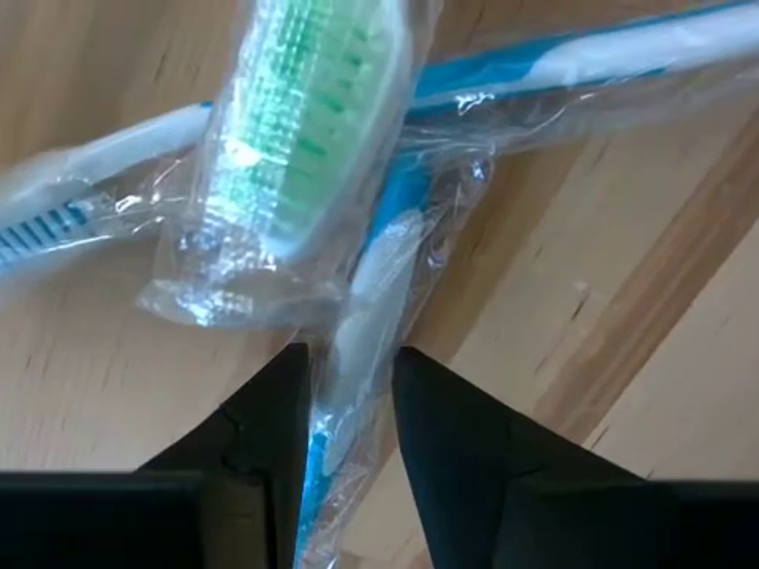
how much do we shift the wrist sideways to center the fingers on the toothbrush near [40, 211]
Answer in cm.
5.4 left
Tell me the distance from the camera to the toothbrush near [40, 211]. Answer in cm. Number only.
8.5
